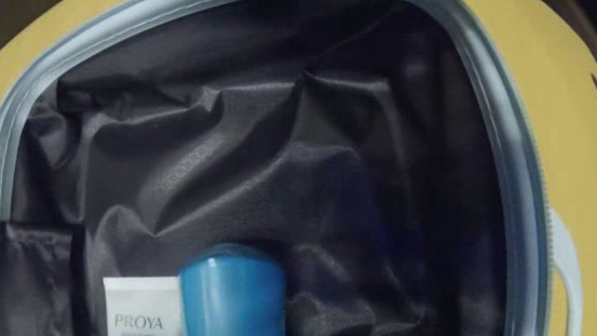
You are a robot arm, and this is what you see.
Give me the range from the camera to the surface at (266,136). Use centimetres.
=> Roughly 16.4 cm
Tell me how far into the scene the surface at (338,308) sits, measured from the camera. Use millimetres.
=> Roughly 133 mm
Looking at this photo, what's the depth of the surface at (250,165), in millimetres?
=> Roughly 160 mm
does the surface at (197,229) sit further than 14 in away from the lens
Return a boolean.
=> False
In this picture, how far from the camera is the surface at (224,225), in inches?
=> Roughly 6.0 in
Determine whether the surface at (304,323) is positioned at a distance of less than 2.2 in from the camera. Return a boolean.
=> False
